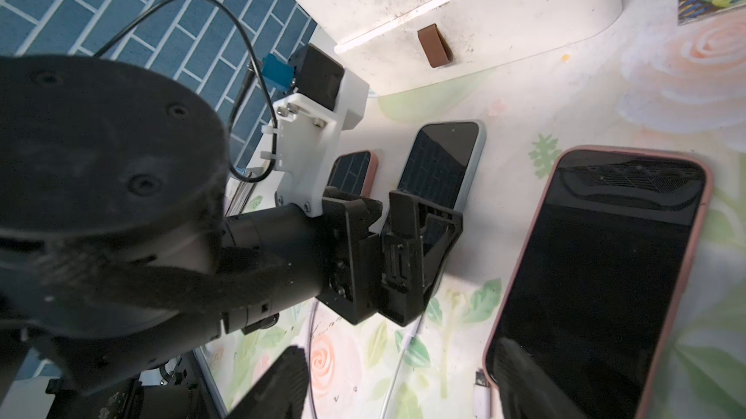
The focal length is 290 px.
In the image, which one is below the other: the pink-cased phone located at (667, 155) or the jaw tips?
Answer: In the image, the jaw tips are below the pink-cased phone located at (667, 155).
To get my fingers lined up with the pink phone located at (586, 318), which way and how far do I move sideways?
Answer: 4 inches to the right to line up with the pink phone located at (586, 318).
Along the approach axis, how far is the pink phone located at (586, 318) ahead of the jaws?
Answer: That'd be 2 inches.
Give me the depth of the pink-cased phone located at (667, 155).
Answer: Maybe 6 inches.
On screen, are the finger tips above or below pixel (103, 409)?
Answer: The finger tips appear above pixel (103, 409) in the camera image.
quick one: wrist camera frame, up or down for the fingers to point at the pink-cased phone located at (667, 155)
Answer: Go up.
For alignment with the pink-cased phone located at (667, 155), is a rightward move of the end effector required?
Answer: Yes
